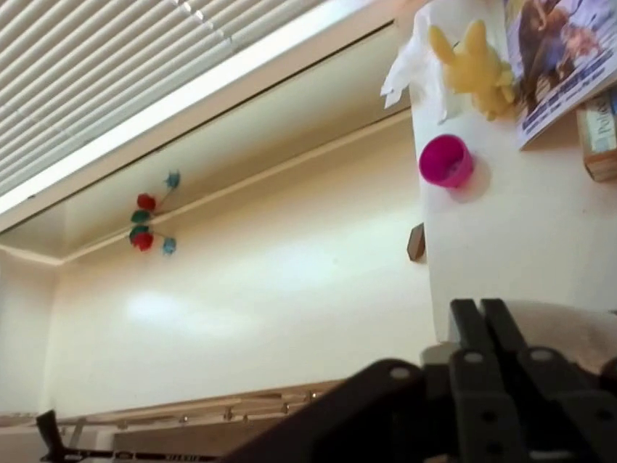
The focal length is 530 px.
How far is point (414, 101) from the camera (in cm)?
66.4
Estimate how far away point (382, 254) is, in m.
0.91
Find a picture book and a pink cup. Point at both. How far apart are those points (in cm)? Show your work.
Picture book: pixel (570, 44), depth ≈ 49.5 cm
Pink cup: pixel (444, 164), depth ≈ 60.8 cm
Offset across the image ≈ 13.8 cm
Depth offset = 60.8 - 49.5 = 11.3 cm
Straight-line distance = √(offset across the image² + depth offset²) = √(13.8² + 11.3²) = 17.8 cm
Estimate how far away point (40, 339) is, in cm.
154.7
